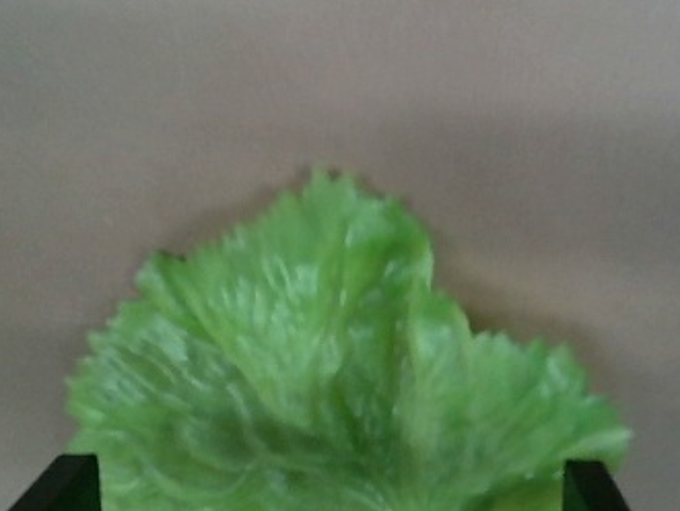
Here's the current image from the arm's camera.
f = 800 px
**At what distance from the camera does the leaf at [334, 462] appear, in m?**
approximately 0.178m

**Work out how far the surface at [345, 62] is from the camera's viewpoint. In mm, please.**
approximately 159mm

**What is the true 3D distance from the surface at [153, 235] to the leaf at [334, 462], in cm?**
approximately 6.3cm

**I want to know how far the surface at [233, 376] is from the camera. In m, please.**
approximately 0.177m

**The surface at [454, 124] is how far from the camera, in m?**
approximately 0.162m

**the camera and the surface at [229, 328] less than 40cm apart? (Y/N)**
Y

